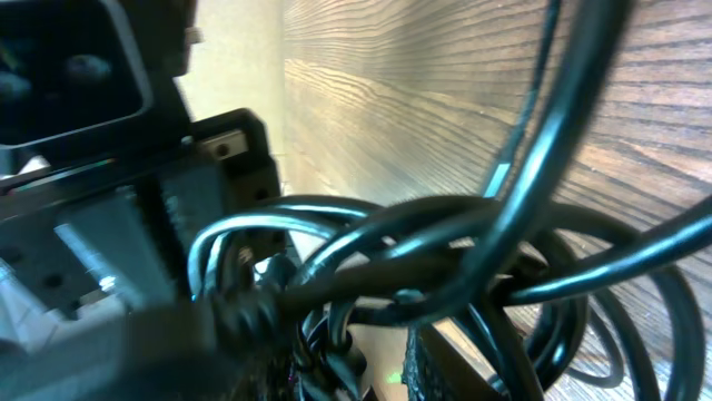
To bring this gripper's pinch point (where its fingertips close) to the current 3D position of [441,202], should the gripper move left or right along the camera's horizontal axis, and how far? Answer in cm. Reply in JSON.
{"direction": "right", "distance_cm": 1.9}

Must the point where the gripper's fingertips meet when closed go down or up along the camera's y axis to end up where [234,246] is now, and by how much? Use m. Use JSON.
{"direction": "up", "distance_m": 0.021}

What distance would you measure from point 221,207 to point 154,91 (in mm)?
41

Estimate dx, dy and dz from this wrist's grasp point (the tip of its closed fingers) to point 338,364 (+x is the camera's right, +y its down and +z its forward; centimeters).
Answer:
(-0.4, 1.3, 0.9)

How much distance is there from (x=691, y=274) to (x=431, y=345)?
117 millimetres

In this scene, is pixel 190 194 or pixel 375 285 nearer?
pixel 375 285

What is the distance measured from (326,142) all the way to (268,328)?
0.476 metres

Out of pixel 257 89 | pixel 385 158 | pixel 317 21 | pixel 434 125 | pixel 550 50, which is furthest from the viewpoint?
pixel 257 89

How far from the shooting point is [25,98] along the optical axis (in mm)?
91

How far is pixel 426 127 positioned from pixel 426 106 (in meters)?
0.016

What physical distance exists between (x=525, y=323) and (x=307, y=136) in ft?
1.649

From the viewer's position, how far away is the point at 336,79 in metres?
0.463

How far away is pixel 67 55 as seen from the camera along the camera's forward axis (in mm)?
89

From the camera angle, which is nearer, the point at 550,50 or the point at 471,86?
the point at 550,50

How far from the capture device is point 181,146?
0.413 feet

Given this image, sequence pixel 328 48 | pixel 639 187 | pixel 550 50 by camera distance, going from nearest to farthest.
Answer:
pixel 639 187
pixel 550 50
pixel 328 48

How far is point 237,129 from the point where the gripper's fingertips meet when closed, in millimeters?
91

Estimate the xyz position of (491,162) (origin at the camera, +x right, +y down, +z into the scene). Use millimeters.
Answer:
(83, -22, 215)

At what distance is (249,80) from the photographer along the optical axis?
846 mm

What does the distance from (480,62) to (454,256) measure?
179 mm

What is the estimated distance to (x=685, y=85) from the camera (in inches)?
4.85

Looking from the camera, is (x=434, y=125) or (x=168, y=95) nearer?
(x=168, y=95)

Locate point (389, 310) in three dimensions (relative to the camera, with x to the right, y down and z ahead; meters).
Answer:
(0.009, 0.026, 0.083)

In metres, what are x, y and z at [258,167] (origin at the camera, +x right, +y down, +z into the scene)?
(-0.041, -0.013, 0.155)

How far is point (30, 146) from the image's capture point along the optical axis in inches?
3.97

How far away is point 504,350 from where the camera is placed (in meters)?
0.072

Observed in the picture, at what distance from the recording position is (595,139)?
0.154 m
